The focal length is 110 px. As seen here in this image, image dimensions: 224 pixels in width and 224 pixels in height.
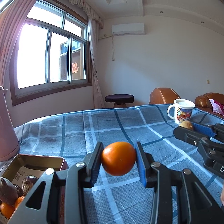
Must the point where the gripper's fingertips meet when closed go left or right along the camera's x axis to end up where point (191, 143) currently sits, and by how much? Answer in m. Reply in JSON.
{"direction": "right", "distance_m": 0.088}

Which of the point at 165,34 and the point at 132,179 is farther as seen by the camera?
the point at 165,34

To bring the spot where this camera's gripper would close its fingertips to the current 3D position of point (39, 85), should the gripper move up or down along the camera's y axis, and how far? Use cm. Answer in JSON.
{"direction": "up", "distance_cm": 39.1}

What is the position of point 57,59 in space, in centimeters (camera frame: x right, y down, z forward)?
(-88.4, -85.2, 137.9)

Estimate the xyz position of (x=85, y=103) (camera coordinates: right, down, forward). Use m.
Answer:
(-0.548, -0.174, 2.165)

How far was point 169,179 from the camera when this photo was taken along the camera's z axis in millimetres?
53

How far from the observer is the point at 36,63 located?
3.256 ft

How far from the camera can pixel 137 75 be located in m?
2.325

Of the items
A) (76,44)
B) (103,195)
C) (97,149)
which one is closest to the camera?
(97,149)

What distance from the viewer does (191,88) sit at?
200.2cm

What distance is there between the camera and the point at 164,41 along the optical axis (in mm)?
1868

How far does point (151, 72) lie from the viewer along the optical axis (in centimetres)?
220.8

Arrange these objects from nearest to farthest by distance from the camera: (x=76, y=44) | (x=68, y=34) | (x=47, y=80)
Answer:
(x=47, y=80) < (x=68, y=34) < (x=76, y=44)

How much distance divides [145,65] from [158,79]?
1.495ft

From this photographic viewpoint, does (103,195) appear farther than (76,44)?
No

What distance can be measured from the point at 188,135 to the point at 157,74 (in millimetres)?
2462

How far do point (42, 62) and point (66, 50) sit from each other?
627mm

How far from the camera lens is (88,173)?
7.0cm

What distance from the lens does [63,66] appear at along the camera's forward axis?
1.551 m

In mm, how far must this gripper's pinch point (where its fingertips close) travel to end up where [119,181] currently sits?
100

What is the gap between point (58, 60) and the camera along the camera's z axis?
1396 mm

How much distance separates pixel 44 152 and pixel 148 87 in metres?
2.440

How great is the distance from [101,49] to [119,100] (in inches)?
57.56

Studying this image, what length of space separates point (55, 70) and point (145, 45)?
198.9 cm

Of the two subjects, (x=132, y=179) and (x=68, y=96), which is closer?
(x=132, y=179)

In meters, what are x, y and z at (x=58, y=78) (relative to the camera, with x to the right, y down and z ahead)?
(-0.866, -0.553, 1.497)

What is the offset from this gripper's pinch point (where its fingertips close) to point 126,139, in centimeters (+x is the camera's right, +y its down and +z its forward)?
(3.8, 4.5, 19.0)
